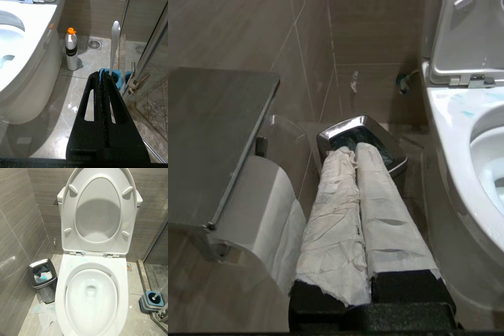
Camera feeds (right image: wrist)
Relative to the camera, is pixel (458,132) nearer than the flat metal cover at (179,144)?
No

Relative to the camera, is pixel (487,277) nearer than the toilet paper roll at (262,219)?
No

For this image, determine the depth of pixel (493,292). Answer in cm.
74.1 cm

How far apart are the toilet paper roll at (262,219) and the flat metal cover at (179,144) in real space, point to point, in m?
0.112 m

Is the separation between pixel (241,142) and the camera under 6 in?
No

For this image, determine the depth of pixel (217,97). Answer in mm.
263 mm

